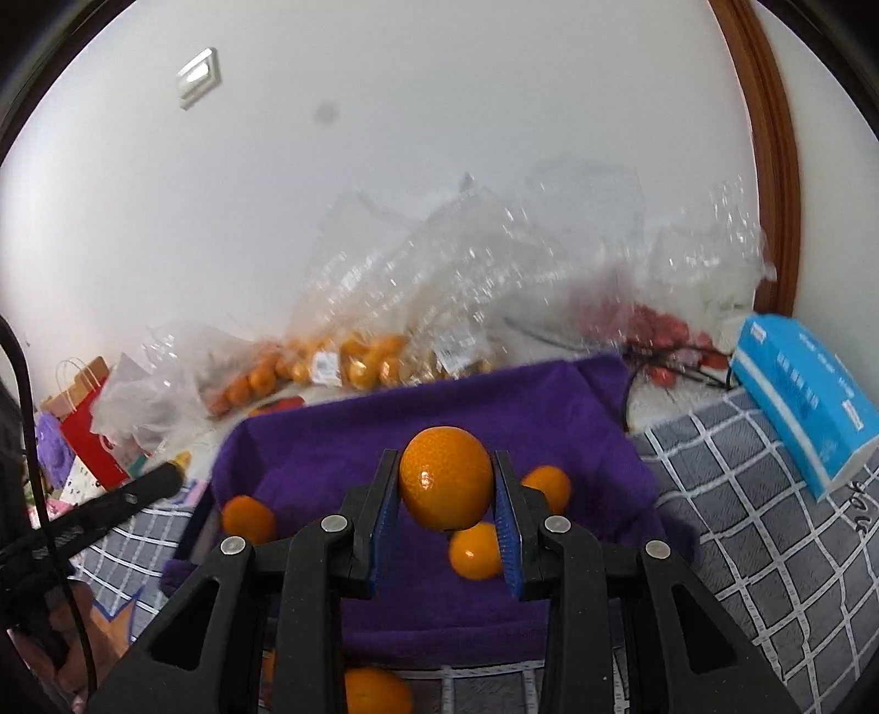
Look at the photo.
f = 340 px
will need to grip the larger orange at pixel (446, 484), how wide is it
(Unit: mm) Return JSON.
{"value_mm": 30}
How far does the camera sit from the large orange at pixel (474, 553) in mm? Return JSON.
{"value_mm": 160}
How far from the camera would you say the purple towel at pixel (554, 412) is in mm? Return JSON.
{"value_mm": 254}
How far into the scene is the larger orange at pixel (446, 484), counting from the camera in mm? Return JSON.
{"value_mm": 99}
